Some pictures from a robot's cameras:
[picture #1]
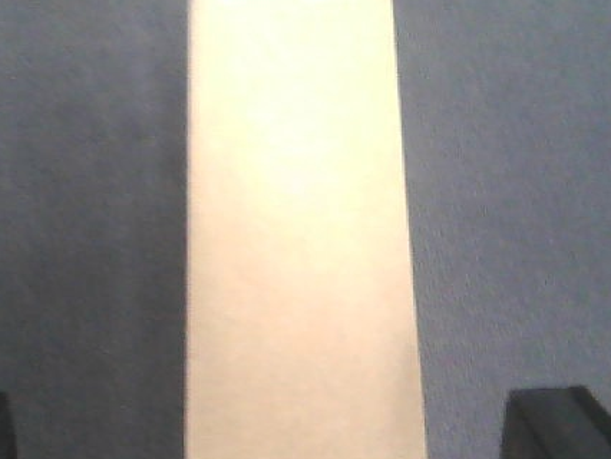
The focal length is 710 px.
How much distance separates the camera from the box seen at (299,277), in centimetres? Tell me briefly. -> Depth: 15.9 centimetres.
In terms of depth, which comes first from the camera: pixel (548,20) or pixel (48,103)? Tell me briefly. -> Pixel (48,103) is closest.
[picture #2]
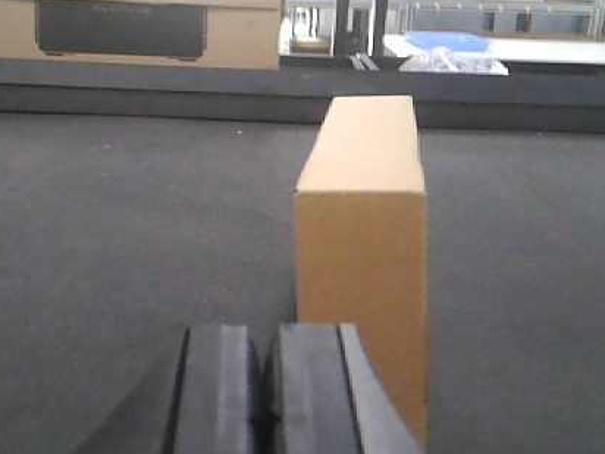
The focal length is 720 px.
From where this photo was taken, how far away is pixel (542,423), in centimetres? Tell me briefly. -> About 42.7 centimetres from the camera.
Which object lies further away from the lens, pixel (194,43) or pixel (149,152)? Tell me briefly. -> My answer is pixel (194,43).
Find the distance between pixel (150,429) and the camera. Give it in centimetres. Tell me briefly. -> I'd say 9.4 centimetres.
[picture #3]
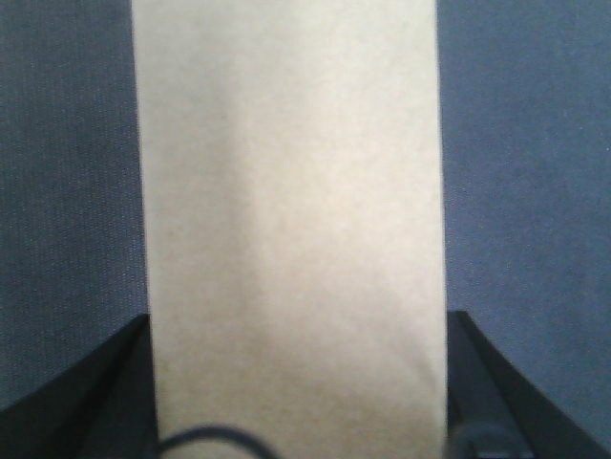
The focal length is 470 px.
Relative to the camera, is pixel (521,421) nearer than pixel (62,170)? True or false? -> true
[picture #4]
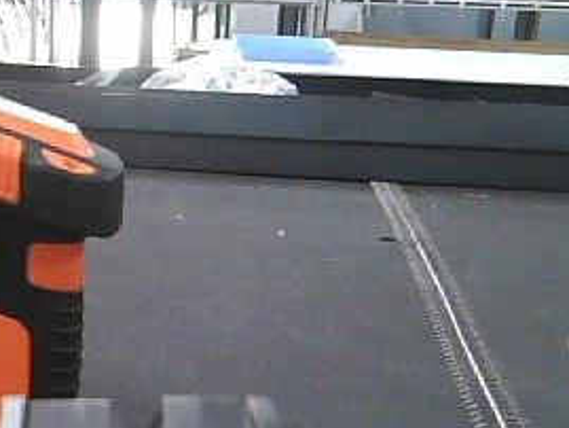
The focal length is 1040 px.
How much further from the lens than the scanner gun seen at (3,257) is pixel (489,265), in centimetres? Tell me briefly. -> 43.0 centimetres behind.
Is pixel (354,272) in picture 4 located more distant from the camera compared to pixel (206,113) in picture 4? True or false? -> false
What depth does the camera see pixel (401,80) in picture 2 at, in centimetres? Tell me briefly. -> About 105.5 centimetres from the camera.
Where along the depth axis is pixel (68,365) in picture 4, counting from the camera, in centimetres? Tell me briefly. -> Its depth is about 42.3 centimetres.
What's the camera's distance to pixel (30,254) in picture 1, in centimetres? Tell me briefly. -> About 28.8 centimetres.
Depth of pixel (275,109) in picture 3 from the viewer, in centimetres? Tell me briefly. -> I'd estimate 7.8 centimetres.
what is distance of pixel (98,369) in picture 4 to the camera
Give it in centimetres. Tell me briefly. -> Depth: 59.0 centimetres.
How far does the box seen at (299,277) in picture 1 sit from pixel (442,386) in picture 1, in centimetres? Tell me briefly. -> Close to 16.7 centimetres.
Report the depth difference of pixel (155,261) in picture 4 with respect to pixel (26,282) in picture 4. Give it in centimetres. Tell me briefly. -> Depth difference is 38.1 centimetres.
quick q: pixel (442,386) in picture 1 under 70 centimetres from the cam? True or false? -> true
